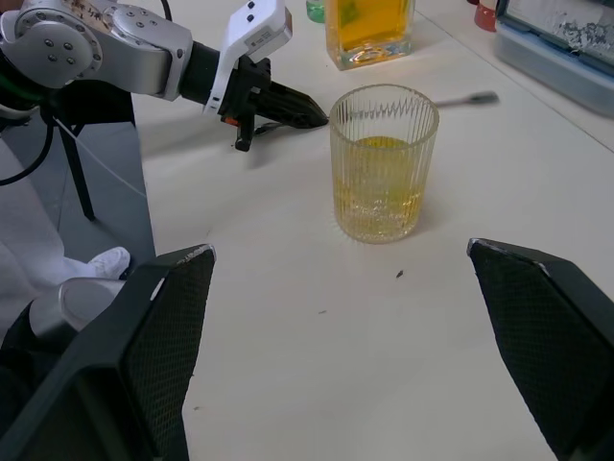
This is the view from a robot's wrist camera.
(1) open gripper how much for the little yellow liquid at <378, 182>?
1: 21.3 cm 2: 9.3 cm 3: 14.1 cm 4: 6.1 cm
Solution: 4
(2) What is the distance between the camera and the little yellow liquid at <378, 182>?
1: 23.9 cm 2: 47.5 cm
Solution: 1
